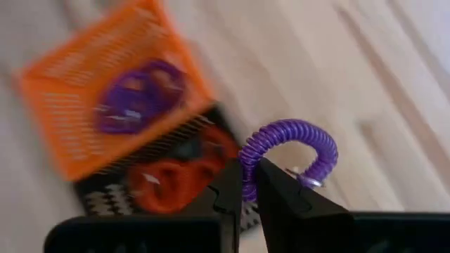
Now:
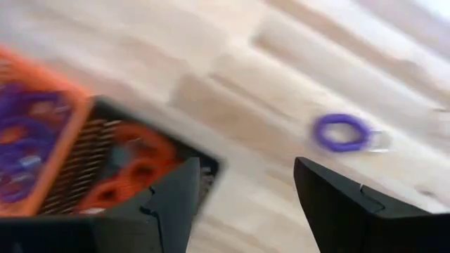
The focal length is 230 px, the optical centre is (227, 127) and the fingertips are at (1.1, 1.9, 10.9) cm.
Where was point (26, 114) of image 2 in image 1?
[149, 72]
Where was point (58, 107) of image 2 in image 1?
[173, 85]
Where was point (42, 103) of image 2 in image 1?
[164, 73]
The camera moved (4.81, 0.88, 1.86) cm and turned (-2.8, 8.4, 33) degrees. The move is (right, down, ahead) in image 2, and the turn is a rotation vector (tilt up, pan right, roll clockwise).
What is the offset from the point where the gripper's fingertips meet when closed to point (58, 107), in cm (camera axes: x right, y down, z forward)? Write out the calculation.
Same point in image 1: (173, 85)
Lens distortion: small
Without the rotation = (173, 85) rotated by (2.8, -8.4, -33) degrees = (119, 120)
Disparity in x = 119 − 58 = 61 px
Pixels from centre = 119 − 227 = -108 px
Depth = (focal length × move right − pixels from centre × move ahead) ÷ disparity = (230 × 4.81 − (-108) × 1.86) ÷ 61 = (1106.3 − (-200.88)) ÷ 61 = 1307.18 ÷ 61 = 21.4 cm
Right of the camera ≈ -15.9 cm
Down from the camera ≈ -1.9 cm
Offset = (right, down, depth) − fingertips = (-15.9, -1.9, 21.4) − (1.1, 1.9, 10.9) = (-17.0, -3.8, 10.5) cm
Between the fingers? no
